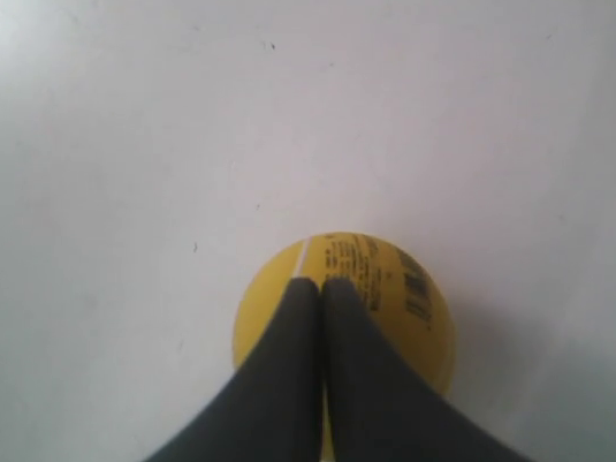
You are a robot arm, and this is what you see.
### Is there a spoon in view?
No, there is no spoon in view.

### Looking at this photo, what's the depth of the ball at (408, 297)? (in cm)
Close to 12.8 cm.

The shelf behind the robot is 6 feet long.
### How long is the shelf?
The shelf is 6 feet long.

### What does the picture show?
A rounded yellow object with dark markings sits on a whitish surface, with a dark, pointed gripper in front of it.

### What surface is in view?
A plain whitish surface.

